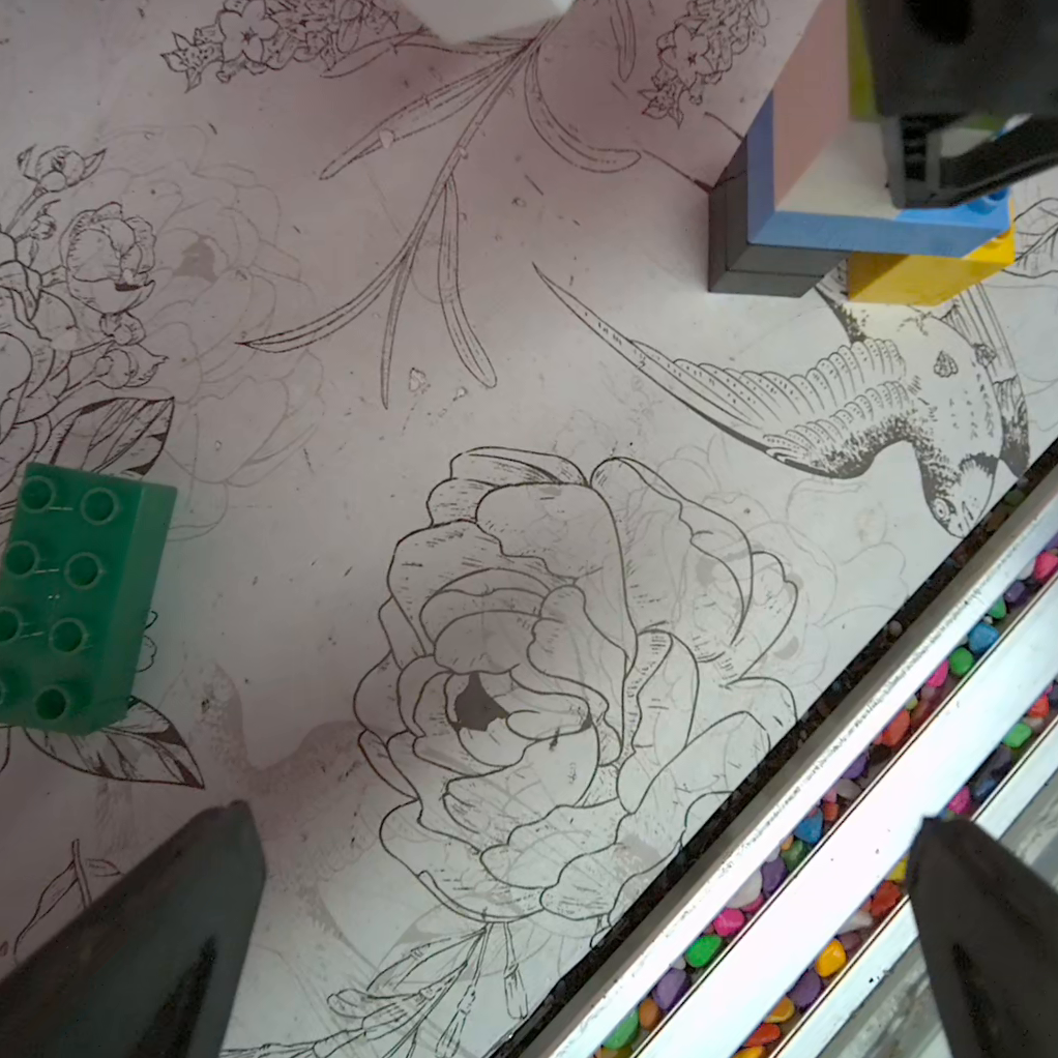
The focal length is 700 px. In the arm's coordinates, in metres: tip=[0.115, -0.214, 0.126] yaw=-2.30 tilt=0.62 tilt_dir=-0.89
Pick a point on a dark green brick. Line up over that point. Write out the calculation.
Dark green brick: pixel (69, 598)
Where the gripper would land: (548, 699)
Gap right in the picture: about -0.126 m
Gap up in the picture: about 0.030 m
Picture right, in the arm's axes = (cos(yaw), sin(yaw)) = (cos(-2.30), sin(-2.30)) = (-0.666, -0.746)
Picture up, in the arm's axes = (-sin(yaw), cos(yaw)) = (0.746, -0.666)
Move = gap right * picture right + gap up * picture up = -0.126 * (-0.666, -0.746) + 0.030 * (0.746, -0.666) = (0.106, 0.074) m
New position = tip + move = (0.115, -0.214) + (0.106, 0.074) = (0.221, -0.140) m
Length of the move = sqrt(0.106^2 + 0.074^2) = 0.129 m
Lined up before moving (within 0.02 m)? 0.129 >= 0.02, so no
